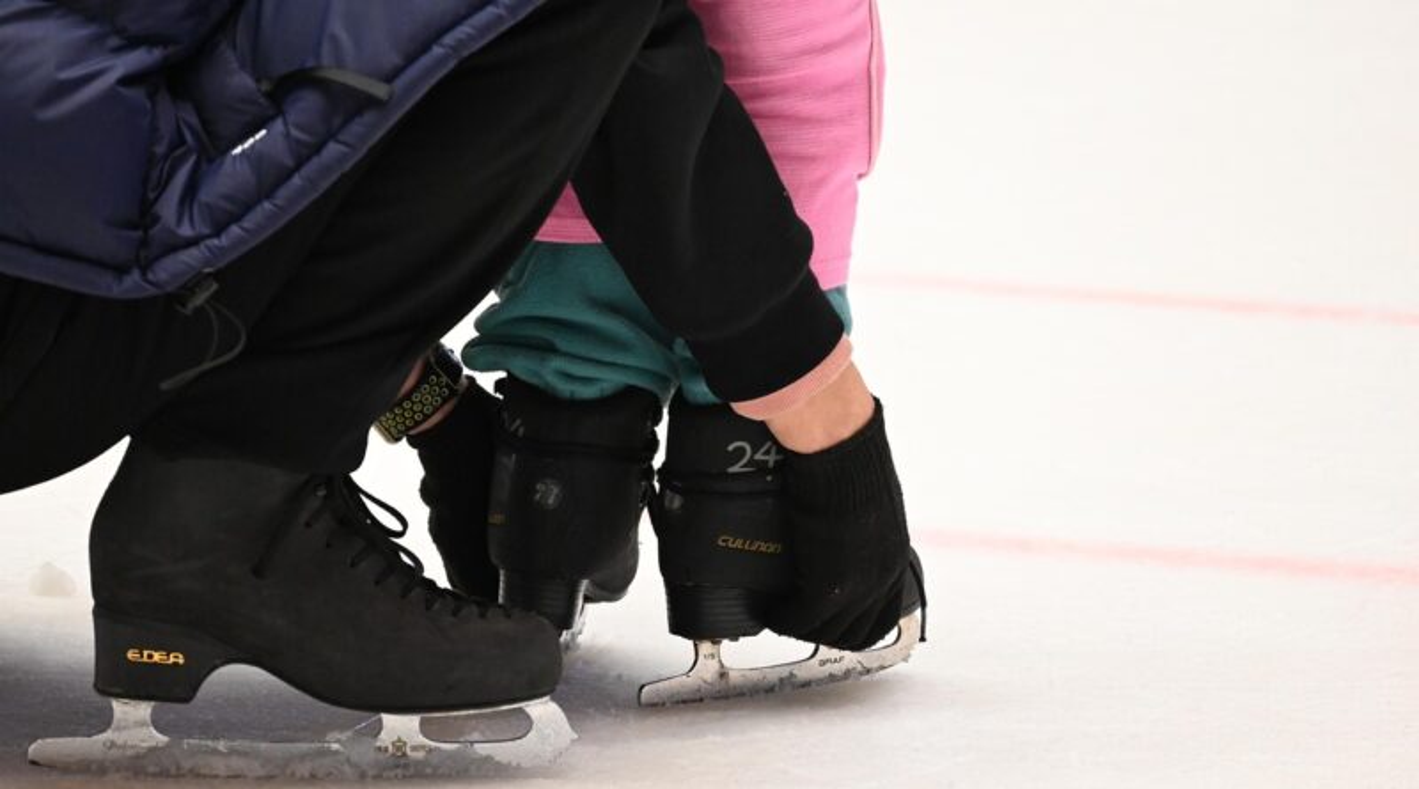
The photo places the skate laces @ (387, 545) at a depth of 2.16 meters.
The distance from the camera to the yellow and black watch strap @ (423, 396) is 2.39 meters.
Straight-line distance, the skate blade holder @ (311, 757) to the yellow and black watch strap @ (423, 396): 0.33 meters.
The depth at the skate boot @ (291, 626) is 2.11 meters.
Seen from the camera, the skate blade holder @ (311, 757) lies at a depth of 2.14 meters.
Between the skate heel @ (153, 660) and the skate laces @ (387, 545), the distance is 0.15 meters.
